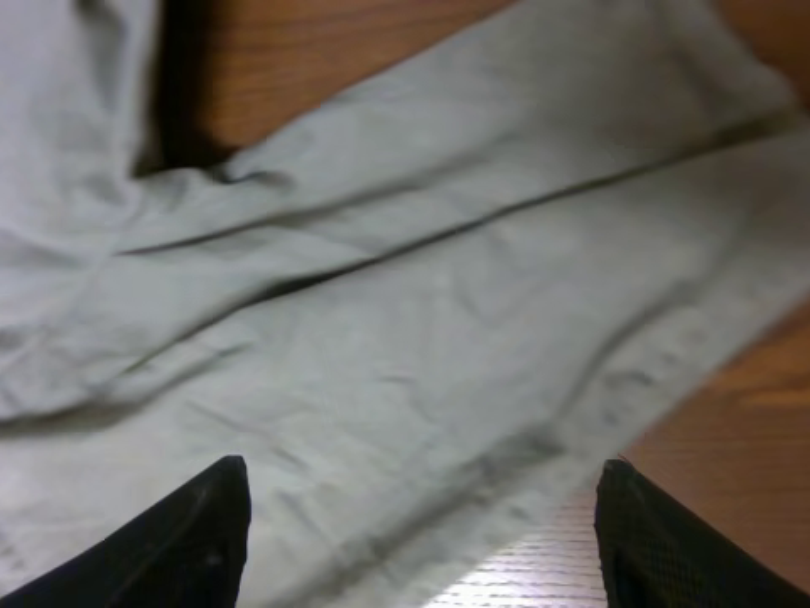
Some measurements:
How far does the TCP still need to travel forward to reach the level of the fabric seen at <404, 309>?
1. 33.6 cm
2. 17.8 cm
2
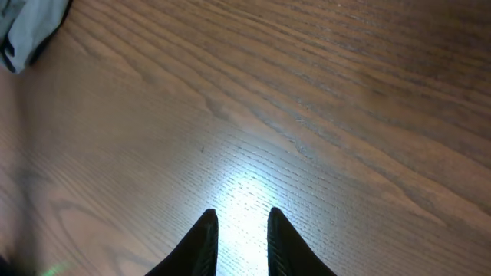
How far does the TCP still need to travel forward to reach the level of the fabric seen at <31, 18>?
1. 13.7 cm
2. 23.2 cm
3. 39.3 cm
2
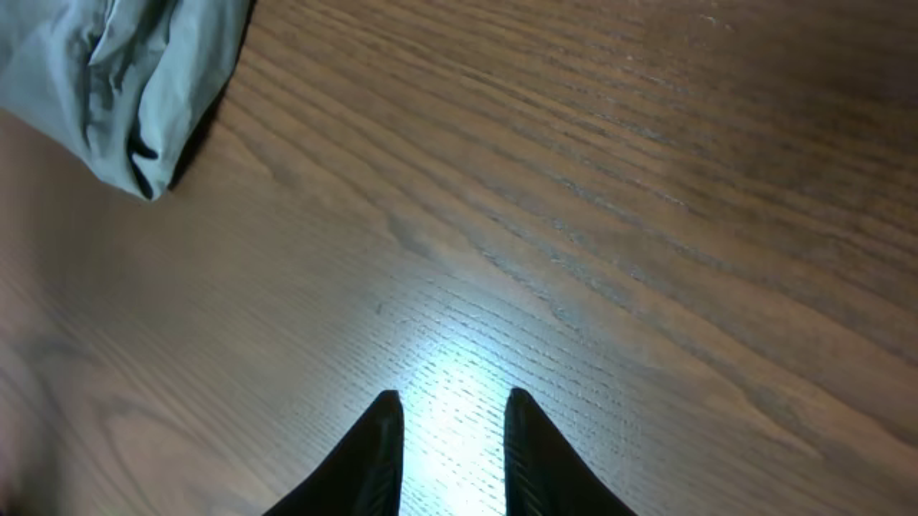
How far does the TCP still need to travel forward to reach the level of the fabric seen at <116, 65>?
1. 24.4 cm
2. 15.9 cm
1
